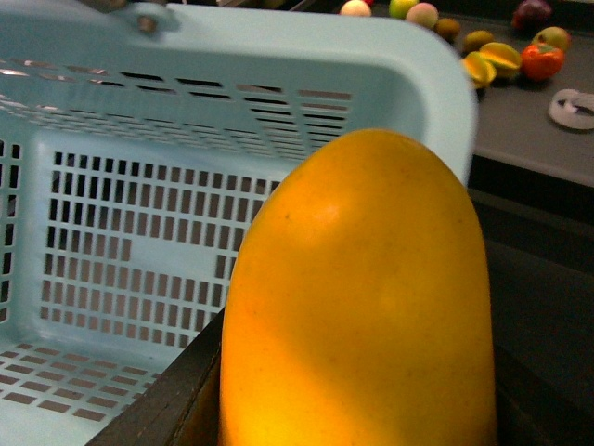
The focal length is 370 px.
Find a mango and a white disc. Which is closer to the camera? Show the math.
Mango: at (361, 297), depth ~ 6.1 cm
White disc: at (571, 107), depth ~ 73.6 cm
Comparison: 6.1 < 73.6
Closer to the camera: mango
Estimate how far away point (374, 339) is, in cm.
6.0
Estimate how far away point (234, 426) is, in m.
0.066
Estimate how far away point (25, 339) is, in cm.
34.6
